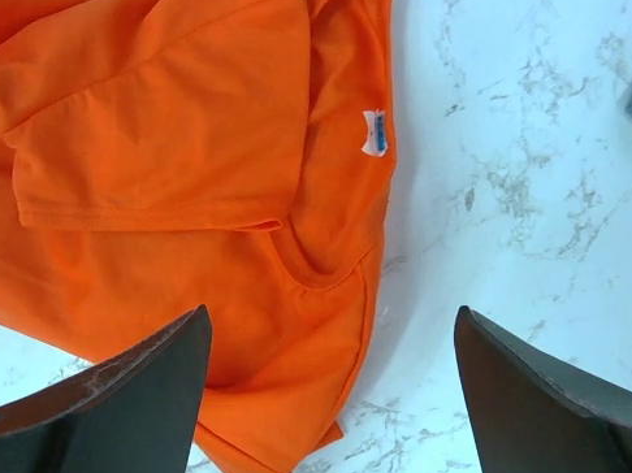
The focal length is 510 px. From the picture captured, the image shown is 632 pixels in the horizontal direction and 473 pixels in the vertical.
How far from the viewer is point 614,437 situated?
63mm

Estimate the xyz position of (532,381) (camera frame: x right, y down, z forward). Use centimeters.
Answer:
(3.9, 2.6, 8.9)

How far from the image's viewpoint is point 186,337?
0.421 feet

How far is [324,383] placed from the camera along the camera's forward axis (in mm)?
287

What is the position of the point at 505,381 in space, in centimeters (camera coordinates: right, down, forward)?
(4.0, 3.1, 10.5)

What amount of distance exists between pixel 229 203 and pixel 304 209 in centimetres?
4.5

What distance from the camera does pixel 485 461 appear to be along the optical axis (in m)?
0.120

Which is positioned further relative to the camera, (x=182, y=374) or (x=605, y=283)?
(x=605, y=283)

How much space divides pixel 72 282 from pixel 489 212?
0.252 m

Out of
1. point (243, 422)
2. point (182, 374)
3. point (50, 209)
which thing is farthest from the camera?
point (50, 209)

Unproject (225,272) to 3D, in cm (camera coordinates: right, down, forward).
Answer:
(-5.3, 2.1, 30.4)

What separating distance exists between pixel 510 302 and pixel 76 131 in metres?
0.275

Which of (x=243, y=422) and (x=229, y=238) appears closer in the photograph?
(x=243, y=422)

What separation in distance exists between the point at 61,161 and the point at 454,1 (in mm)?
247

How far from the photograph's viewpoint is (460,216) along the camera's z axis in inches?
12.23

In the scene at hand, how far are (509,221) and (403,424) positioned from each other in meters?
0.145

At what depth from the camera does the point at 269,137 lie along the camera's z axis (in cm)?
29.7

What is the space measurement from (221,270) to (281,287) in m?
0.037

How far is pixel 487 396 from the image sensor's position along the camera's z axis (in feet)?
0.387

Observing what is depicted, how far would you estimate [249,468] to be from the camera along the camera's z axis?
276 mm

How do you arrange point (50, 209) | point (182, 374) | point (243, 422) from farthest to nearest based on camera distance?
point (50, 209)
point (243, 422)
point (182, 374)

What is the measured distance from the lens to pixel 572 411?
0.246 ft
